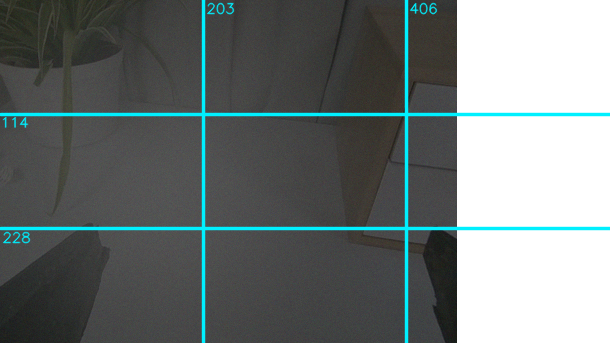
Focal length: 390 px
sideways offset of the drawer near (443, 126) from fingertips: Right: 0.19 m
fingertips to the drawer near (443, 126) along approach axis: 0.24 m
